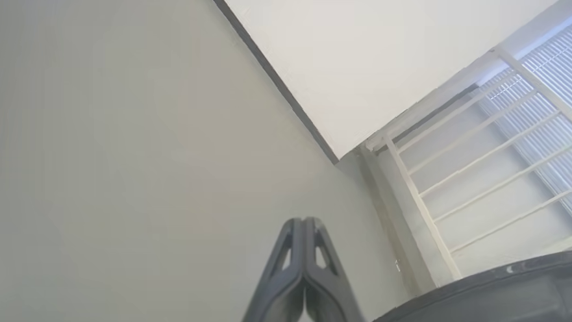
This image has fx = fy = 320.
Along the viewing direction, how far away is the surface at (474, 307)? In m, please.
0.216

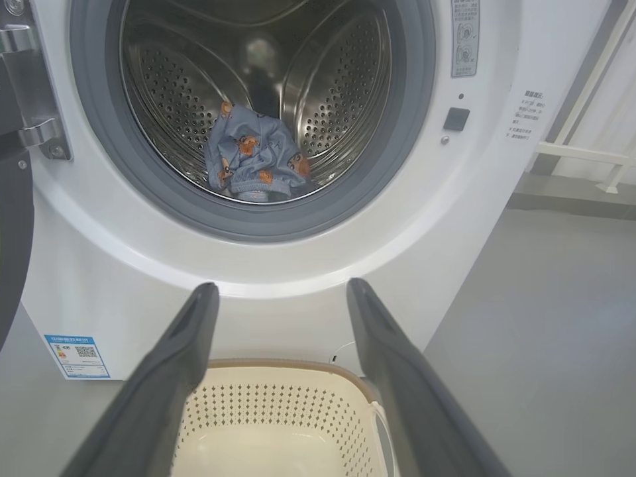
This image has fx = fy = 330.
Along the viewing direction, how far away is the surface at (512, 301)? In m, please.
0.834

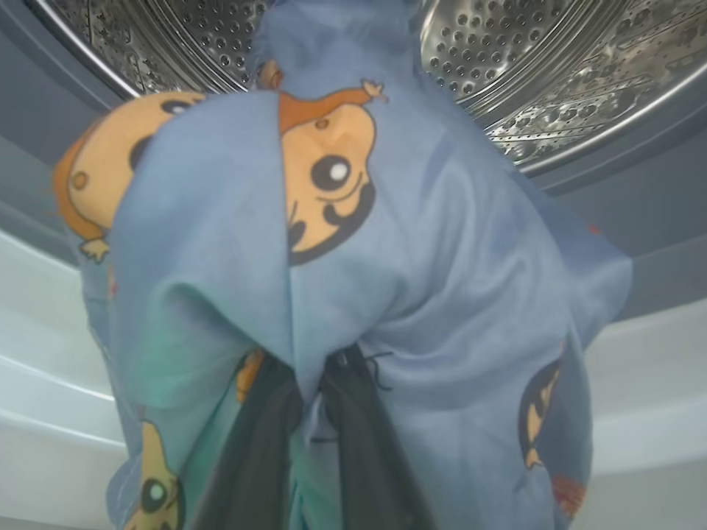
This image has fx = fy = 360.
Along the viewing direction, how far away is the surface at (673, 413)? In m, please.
0.139

